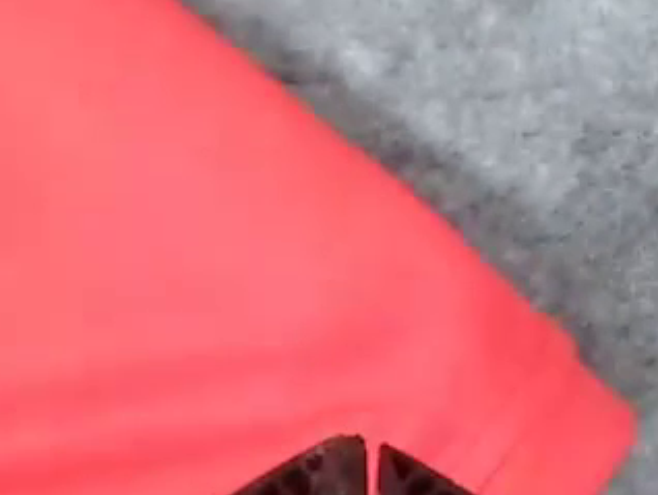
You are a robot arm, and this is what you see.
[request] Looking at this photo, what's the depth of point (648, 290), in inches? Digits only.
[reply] 6.7
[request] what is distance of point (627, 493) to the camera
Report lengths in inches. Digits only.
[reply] 7.2
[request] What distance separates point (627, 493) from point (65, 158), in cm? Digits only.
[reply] 12.3
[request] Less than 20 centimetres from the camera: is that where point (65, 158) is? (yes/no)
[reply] Yes.
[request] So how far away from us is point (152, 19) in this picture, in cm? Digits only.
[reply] 15.3
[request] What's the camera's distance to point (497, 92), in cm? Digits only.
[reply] 16.0
